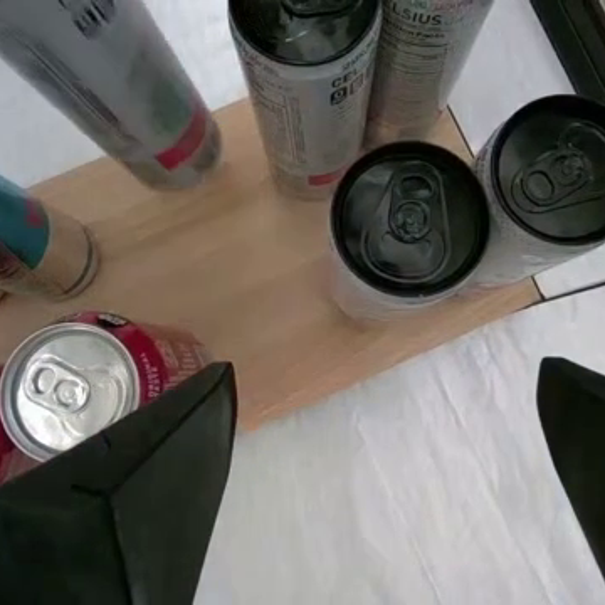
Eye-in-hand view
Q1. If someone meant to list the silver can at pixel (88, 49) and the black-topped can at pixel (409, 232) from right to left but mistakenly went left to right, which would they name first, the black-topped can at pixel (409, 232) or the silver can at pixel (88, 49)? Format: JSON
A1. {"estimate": "the silver can"}

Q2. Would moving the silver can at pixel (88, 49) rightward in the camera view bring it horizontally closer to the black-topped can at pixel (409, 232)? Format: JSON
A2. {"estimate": "yes"}

